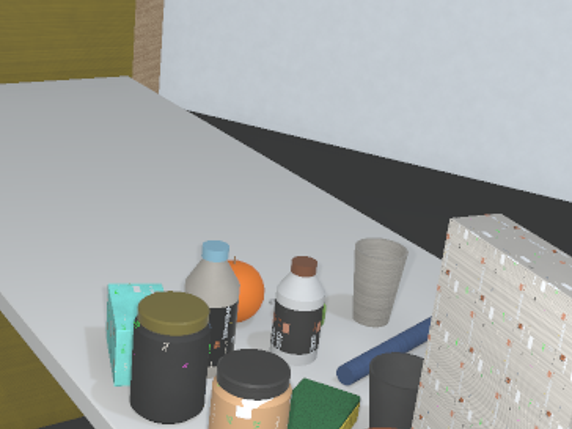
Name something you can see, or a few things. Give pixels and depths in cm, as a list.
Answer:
- box [525,392]: 83.0 cm
- jar [170,357]: 98.8 cm
- sponge [319,418]: 100.9 cm

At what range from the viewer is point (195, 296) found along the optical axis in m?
1.037

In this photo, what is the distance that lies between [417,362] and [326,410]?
0.367ft

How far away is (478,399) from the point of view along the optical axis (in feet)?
2.916

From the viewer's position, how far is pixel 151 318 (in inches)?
38.72

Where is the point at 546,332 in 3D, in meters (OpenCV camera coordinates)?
(0.209, 0.095, 0.802)

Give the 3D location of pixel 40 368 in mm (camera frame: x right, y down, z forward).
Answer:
(-607, 380, 2438)

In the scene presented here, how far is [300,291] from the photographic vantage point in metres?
1.132

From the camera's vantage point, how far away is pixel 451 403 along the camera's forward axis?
0.926 metres

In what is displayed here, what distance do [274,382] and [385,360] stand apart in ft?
0.805

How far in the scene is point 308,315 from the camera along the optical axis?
3.737ft

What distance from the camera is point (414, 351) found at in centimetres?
122.5

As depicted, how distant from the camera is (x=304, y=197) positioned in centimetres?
167.8
